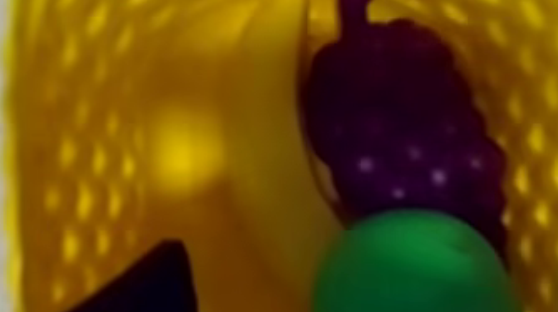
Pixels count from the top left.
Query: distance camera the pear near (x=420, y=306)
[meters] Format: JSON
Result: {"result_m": 0.181}
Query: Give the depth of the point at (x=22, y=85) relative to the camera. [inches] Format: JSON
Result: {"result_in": 6.4}
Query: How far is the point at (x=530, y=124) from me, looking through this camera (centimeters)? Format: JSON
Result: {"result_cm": 22.7}
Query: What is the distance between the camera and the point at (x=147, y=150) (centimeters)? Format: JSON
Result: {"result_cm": 24.1}
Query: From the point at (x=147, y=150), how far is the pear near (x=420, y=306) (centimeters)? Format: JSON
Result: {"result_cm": 11.6}
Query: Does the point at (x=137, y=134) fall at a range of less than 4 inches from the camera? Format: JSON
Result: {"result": false}
